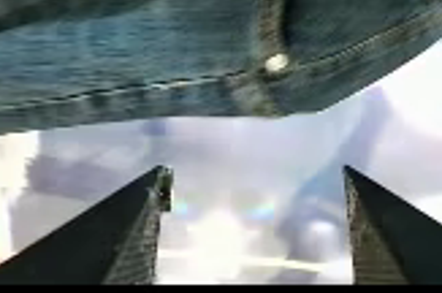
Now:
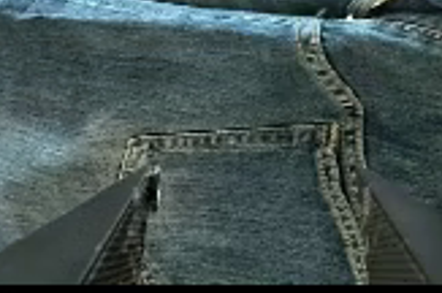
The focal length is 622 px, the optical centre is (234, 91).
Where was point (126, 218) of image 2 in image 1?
on the gripper
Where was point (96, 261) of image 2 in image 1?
on the gripper
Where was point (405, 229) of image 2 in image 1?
on the gripper
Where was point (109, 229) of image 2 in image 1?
on the gripper
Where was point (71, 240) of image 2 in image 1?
on the gripper
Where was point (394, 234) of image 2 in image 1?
on the gripper
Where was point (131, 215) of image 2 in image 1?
on the gripper
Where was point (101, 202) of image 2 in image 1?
on the gripper
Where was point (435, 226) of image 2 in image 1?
on the gripper
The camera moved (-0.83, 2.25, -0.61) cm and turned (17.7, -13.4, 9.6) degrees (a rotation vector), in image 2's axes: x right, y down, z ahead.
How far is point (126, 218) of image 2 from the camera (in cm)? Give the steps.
Same point in image 1: it moves with the camera, so can't triangulate
Depth by eye ~ 13.6 cm
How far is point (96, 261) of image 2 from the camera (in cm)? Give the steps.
Same point in image 1: it moves with the camera, so can't triangulate
Depth by eye ~ 11.8 cm
